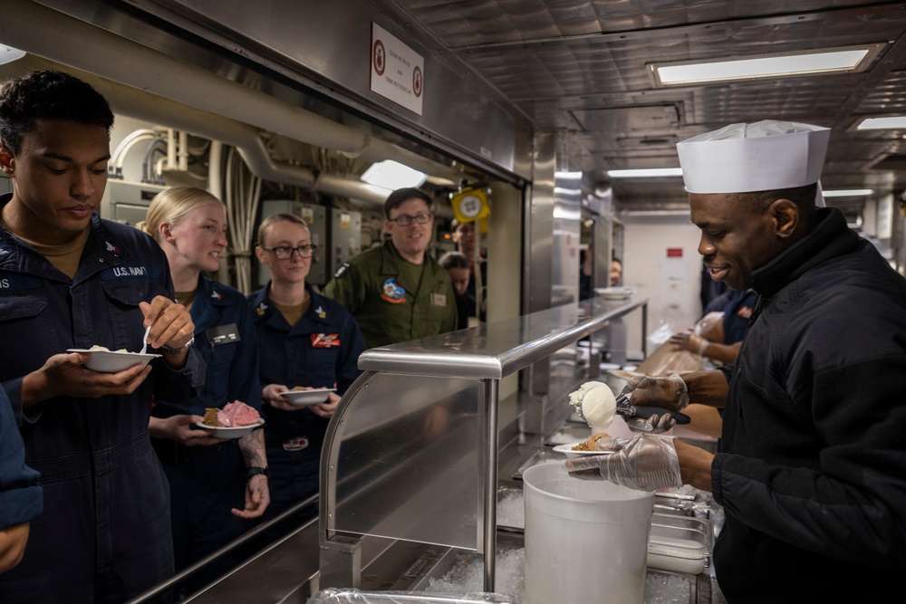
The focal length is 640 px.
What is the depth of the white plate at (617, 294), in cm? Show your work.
Endpoints: (594, 291), (634, 291)
Real span ≈ 26.5 cm
Apparent span = 634 - 594 = 40 px
Depth = focal length × real span / apparent span = 640 × 26.5 / 40 = 424.0 cm
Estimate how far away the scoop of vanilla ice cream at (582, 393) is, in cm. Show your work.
Endpoints: (571, 405), (598, 381)
Real span ≈ 9.0 cm
Apparent span = √((598 - 571)² + (405 - 381)²) = 36 px
Depth = focal length × real span / apparent span = 640 × 9.0 / 36 = 160.0 cm
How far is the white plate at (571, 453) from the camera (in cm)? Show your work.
Endpoints: (553, 451), (613, 451)
Real span ≈ 12.7 cm
Apparent span = 613 - 553 = 60 px
Depth = focal length × real span / apparent span = 640 × 12.7 / 60 = 135.5 cm
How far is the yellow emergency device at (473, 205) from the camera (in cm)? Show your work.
Endpoints: (452, 208), (487, 200)
Real span ≈ 21.6 cm
Apparent span = √((487 - 452)² + (208 - 200)²) = 36 px
Depth = focal length × real span / apparent span = 640 × 21.6 / 36 = 384.0 cm
